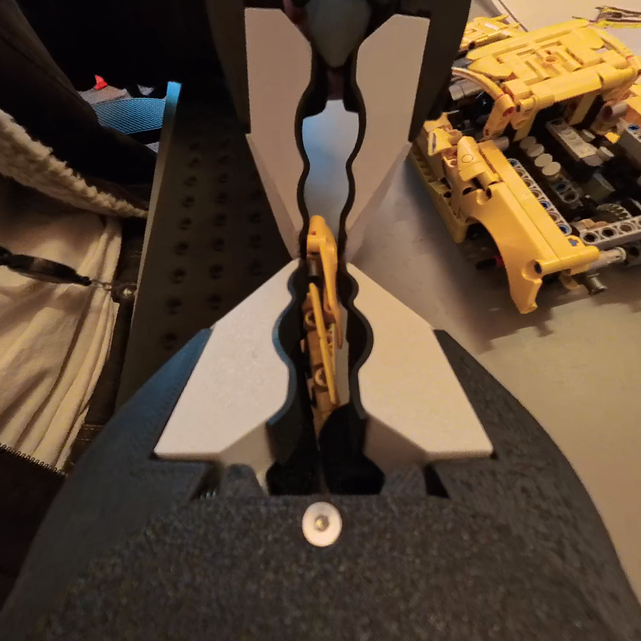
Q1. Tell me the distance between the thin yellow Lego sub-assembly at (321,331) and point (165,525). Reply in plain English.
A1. My estimate is 7.9 cm.

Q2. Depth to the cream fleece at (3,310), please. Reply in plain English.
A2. Approximately 19.9 cm.

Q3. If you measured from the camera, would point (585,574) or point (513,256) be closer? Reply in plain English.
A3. The nearer one is point (585,574).

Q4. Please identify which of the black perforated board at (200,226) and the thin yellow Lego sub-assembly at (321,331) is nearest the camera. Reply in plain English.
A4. The thin yellow Lego sub-assembly is closer to the camera.

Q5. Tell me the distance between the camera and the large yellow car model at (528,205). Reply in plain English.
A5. Somewhere near 14.9 cm.

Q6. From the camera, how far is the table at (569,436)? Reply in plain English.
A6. Maybe 14.9 cm.

